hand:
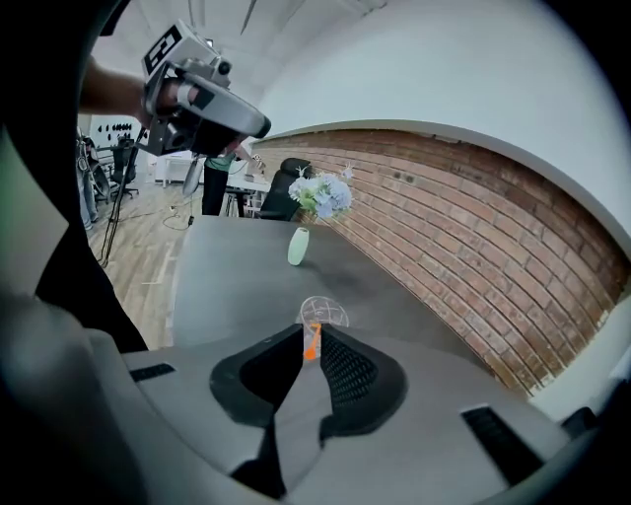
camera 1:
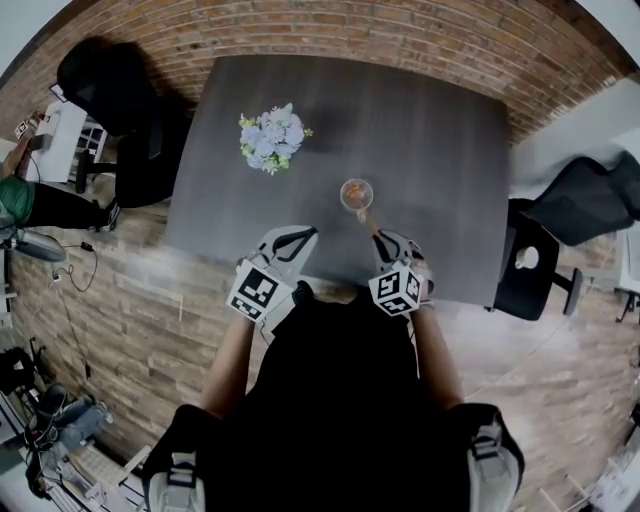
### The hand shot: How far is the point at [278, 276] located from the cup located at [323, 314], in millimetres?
194 millimeters

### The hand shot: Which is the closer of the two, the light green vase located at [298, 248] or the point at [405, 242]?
the light green vase located at [298, 248]

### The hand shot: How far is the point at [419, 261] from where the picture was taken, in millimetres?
575 millimeters

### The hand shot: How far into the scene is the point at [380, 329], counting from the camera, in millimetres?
365 millimeters

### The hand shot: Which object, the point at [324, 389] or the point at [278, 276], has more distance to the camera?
the point at [278, 276]

